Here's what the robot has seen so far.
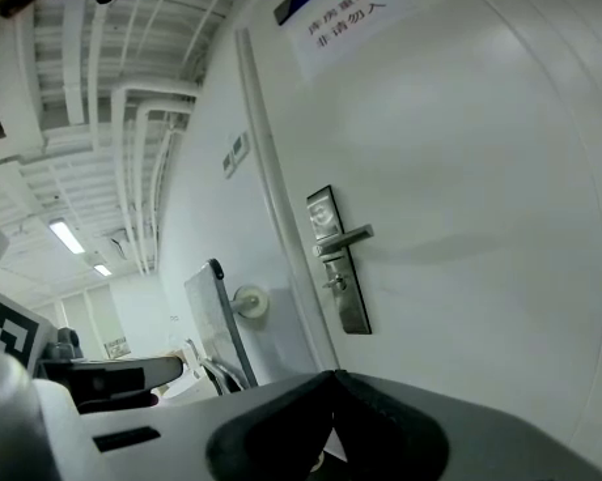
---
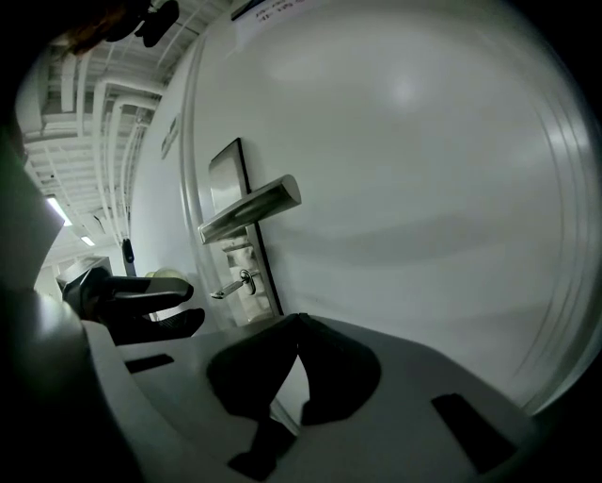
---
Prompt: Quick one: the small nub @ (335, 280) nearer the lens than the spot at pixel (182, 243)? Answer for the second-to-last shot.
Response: yes

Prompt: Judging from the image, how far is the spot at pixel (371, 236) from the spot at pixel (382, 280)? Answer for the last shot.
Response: 4.4 cm

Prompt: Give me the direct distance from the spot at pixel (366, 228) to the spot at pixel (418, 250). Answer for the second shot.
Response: 5.3 cm

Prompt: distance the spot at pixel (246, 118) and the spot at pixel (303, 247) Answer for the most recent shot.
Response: 19.9 cm

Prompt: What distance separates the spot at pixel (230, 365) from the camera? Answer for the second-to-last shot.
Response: 61.4 cm

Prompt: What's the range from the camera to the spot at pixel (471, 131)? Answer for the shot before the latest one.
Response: 21.4 cm

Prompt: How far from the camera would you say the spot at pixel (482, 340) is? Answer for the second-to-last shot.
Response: 21.2 cm

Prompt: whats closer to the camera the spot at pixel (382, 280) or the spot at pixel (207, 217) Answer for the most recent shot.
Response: the spot at pixel (382, 280)

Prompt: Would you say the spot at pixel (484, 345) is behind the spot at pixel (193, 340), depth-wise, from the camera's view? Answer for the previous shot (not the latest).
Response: no

